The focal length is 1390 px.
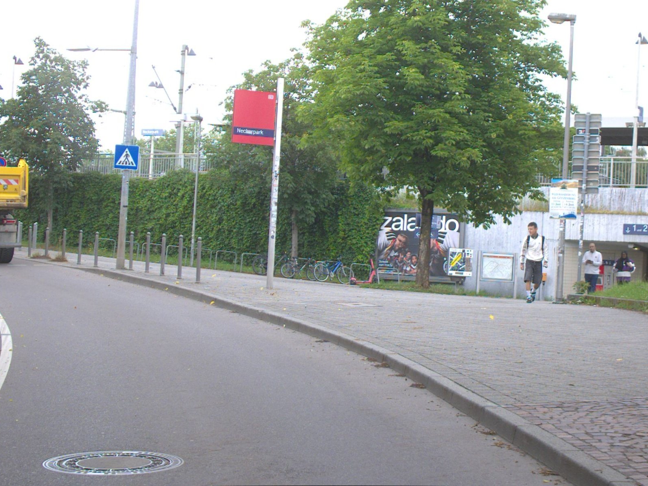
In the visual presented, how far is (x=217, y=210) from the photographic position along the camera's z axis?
60127mm

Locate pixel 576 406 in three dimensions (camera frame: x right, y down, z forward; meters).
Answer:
(1.94, 1.25, 10.68)

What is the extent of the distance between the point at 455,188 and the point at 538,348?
861 inches

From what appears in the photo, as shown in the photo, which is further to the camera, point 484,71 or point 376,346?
point 484,71

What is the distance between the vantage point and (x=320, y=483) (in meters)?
8.08

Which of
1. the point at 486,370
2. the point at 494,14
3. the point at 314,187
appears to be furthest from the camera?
the point at 314,187

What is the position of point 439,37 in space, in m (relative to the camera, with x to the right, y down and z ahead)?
(3.35, -5.92, 40.32)

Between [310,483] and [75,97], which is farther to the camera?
[75,97]

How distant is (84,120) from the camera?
61096 millimetres

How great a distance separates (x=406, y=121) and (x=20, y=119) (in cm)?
3016

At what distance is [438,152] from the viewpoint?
3756 centimetres

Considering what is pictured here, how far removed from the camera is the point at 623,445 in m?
8.87

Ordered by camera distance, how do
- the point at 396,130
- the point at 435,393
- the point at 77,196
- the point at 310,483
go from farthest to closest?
the point at 77,196 > the point at 396,130 > the point at 435,393 > the point at 310,483

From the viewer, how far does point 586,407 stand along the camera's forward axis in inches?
417

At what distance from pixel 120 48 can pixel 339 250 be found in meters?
23.6

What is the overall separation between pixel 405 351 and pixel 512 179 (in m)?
23.1

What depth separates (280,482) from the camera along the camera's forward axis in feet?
26.5

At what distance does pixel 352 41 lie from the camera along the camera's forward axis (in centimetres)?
3723

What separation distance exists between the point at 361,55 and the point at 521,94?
4.97 m

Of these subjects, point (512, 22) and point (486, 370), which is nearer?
point (486, 370)

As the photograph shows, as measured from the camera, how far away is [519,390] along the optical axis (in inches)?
460

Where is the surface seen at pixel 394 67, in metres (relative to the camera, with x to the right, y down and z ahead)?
(1.90, -4.69, 37.27)

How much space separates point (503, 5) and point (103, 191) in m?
30.0
